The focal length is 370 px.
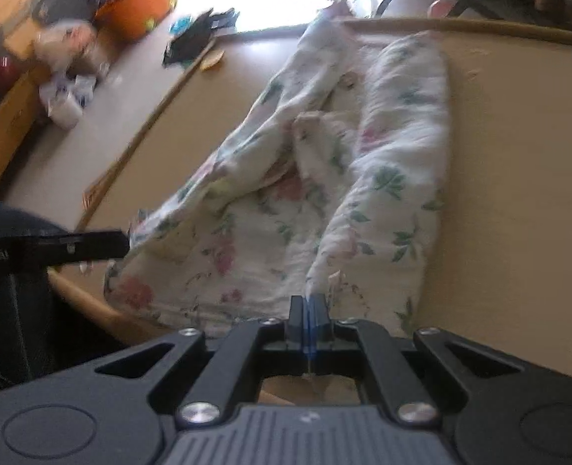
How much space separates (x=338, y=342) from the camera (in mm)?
105

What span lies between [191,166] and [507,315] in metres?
0.280

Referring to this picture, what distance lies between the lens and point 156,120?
1.319ft

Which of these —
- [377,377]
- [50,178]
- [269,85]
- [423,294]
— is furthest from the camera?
[50,178]

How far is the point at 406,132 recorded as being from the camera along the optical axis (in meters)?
0.239

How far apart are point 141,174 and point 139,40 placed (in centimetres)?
222.1

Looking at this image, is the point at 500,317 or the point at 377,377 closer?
the point at 377,377

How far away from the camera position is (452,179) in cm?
22.7

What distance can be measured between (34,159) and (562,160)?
228.7 centimetres

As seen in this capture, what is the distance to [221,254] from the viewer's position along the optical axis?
0.808 ft

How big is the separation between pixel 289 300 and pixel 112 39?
2.421 metres

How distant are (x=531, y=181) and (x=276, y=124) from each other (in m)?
0.184

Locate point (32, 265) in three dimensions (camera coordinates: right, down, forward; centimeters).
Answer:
(-12.9, 1.8, 15.6)

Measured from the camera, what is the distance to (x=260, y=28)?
415mm

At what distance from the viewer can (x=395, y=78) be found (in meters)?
0.258

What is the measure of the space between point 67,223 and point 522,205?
4.772ft

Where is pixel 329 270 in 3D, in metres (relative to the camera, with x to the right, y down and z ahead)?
(0.023, 0.020, 0.197)

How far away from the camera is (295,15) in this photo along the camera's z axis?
4.607 feet

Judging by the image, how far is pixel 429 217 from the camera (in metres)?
0.209

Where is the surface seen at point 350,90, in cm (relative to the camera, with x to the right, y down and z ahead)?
(5.4, -12.1, 29.6)

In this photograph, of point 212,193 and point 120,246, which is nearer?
point 120,246

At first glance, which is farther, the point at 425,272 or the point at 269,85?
the point at 269,85

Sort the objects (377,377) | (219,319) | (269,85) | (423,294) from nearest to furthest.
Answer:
(377,377)
(423,294)
(219,319)
(269,85)
